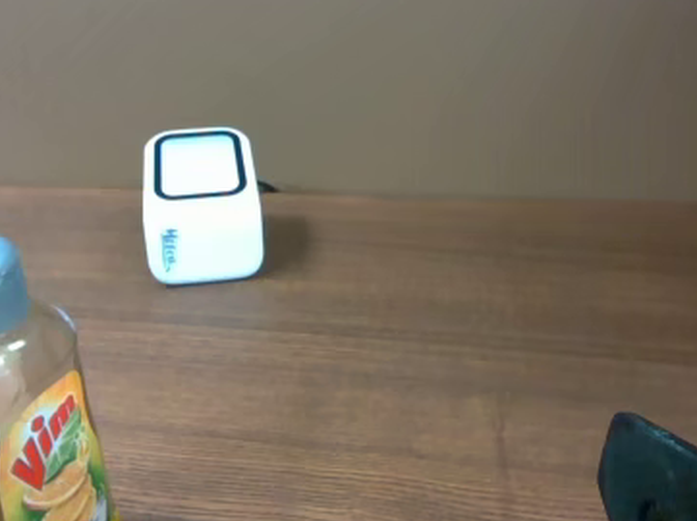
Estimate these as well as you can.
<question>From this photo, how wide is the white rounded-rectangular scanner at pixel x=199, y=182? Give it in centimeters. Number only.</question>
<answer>8.8</answer>
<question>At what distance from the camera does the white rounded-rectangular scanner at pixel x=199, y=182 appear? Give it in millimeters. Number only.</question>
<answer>499</answer>
